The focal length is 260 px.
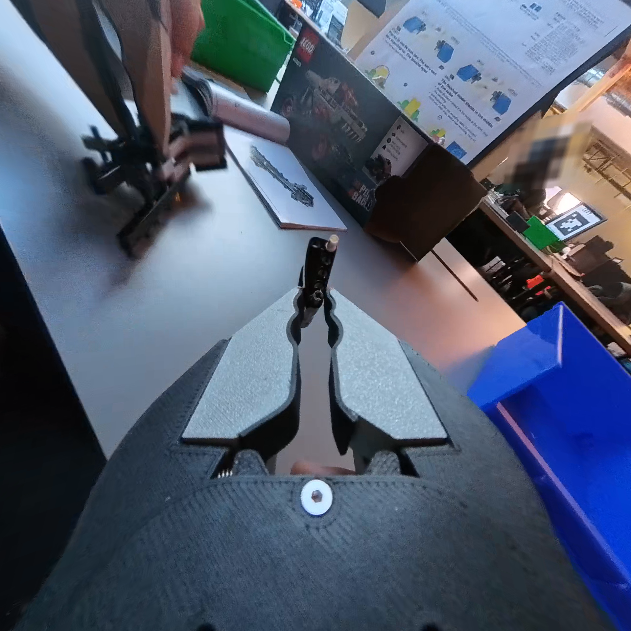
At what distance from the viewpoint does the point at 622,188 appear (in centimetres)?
433.3

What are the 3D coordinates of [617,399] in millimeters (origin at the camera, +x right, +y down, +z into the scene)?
(420, 116, 368)

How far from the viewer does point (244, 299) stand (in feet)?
0.689

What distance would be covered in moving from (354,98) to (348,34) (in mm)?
2191

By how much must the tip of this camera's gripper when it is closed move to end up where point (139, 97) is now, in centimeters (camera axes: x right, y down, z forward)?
(-10.4, -11.5, 0.4)

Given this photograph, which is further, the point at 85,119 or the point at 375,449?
the point at 85,119

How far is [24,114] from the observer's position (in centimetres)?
19.9

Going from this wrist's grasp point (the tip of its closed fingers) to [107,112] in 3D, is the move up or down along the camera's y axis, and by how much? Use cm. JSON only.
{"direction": "up", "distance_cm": 10.8}

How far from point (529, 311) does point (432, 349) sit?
2236 millimetres

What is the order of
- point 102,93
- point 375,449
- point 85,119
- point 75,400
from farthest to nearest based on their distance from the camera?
point 85,119 > point 102,93 > point 75,400 > point 375,449

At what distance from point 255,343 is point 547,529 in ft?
0.275

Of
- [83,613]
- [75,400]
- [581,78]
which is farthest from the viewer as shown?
[581,78]

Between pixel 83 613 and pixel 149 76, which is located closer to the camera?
pixel 83 613

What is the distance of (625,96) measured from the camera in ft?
14.037

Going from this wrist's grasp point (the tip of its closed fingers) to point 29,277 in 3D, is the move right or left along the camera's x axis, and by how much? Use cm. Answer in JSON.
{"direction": "left", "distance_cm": 15.1}

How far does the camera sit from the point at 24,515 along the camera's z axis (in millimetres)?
97

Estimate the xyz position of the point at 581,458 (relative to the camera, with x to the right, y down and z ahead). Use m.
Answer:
(0.372, 0.200, 0.370)

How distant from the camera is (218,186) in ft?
0.920

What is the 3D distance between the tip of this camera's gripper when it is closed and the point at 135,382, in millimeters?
107

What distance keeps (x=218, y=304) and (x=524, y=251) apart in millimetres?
1742

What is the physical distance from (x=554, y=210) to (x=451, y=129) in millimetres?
2409

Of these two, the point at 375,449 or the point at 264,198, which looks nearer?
the point at 375,449

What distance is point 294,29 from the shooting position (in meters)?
3.961

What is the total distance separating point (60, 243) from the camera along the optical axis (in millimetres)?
160

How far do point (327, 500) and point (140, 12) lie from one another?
241mm

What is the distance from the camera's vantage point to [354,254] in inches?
14.05

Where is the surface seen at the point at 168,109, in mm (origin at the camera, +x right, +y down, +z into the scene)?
(-94, -131, 169)
